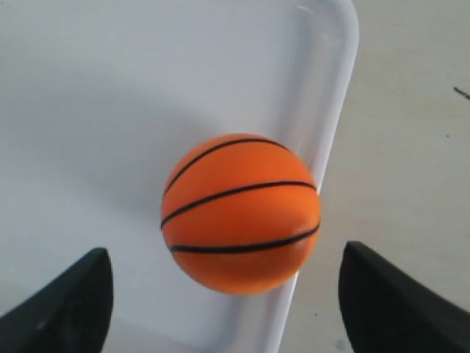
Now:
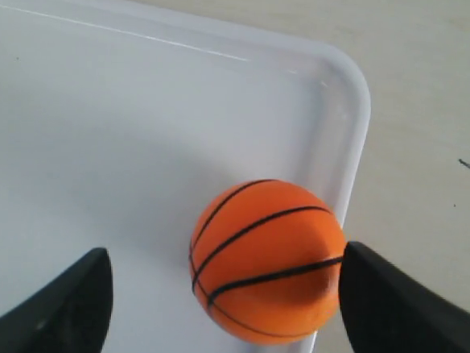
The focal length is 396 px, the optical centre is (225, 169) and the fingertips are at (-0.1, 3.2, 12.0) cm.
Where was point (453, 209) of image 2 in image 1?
[447, 141]
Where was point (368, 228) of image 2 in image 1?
[354, 166]
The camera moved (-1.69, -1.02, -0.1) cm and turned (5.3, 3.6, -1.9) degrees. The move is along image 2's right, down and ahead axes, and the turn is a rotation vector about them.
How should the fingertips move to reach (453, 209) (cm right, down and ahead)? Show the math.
In image 1: (447, 141)
Lens distortion: small
With the camera's turn undone = (447, 141) rotated by (-5.3, -3.6, 1.9) degrees = (415, 185)
Disparity in x = 415 − 453 = -38 px
Pixels from centre = 415 − 225 = 190 px
Depth = (focal length × move right − pixels from centre × move ahead) / disparity = (396 × (-1.69) − 190 × (-0.1)) / (-38) = (-669.24 − (-19)) / (-38) = -650.24 / (-38) = 17.1 cm
Right of the camera = (x − centre x) × depth / focal length = (453 − 225) × 17.1 / 396 = 9.8 cm
Down from the camera = (y − centre y) × depth / focal length = (209 − 169) × 17.1 / 396 = 1.7 cm
From the fingertips = (right, down, depth) − fingertips = (9.8, 1.7, 17.1) − (-0.1, 3.2, 12.0) = (9.9, -1.5, 5.1) cm
Between the fingers? no
